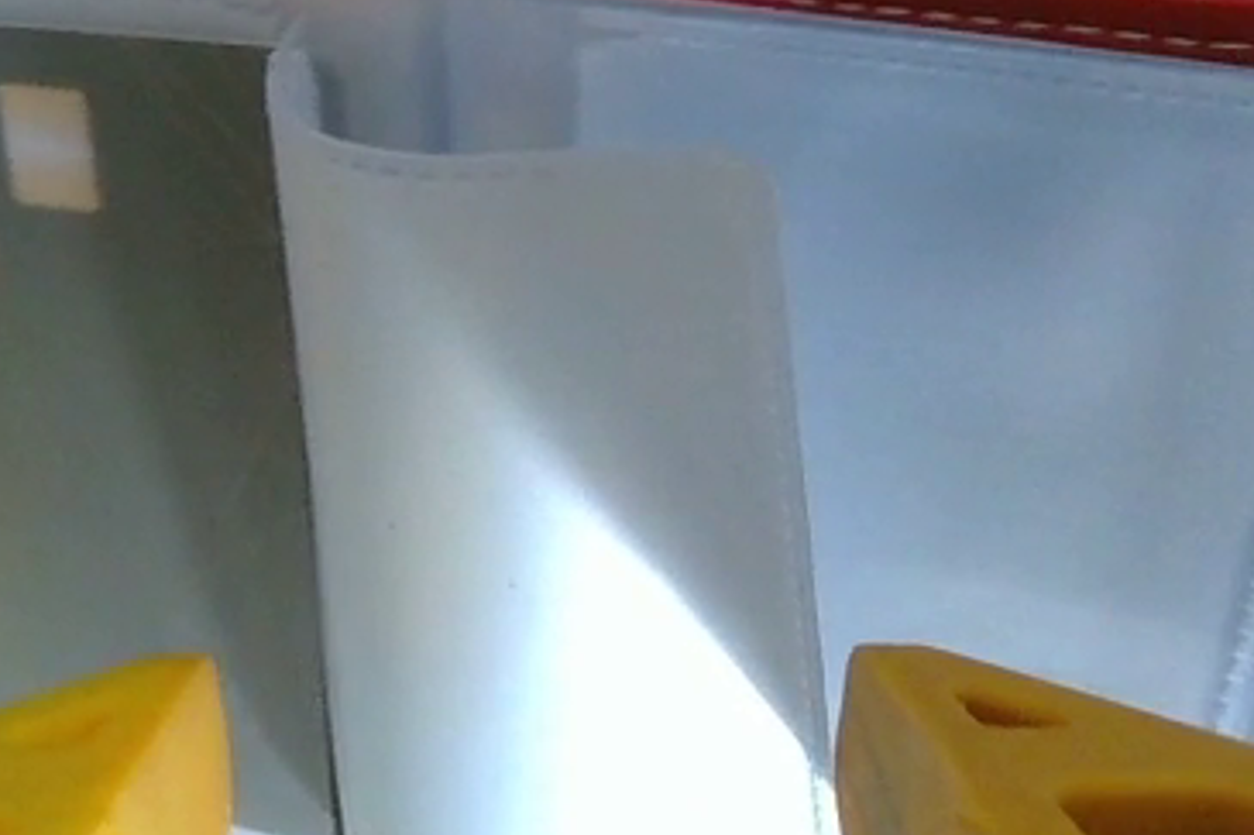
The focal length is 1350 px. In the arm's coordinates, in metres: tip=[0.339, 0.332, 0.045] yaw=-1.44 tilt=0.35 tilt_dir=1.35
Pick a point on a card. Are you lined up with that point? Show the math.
Card: at (60, 386)
Spot straight below the gripper: (558, 666)
Error right in the picture ≈ -0.051 m
Error up in the picture ≈ 0.010 m
Picture right, in the arm's axes = (cos(yaw), sin(yaw)) = (cos(-1.44), sin(-1.44)) = (0.130, -0.991)
Picture up, in the arm's axes = (-sin(yaw), cos(yaw)) = (0.991, 0.130)
Move = error right * picture right + error up * picture up = -0.051 * (0.130, -0.991) + 0.010 * (0.991, 0.130) = (0.003, 0.052) m
New position = tip + move = (0.339, 0.332) + (0.003, 0.052) = (0.342, 0.384) m
Length of the move = sqrt(0.003^2 + 0.052^2) = 0.052 m
Lined up (within 0.02 m)? 0.052 >= 0.02, so no
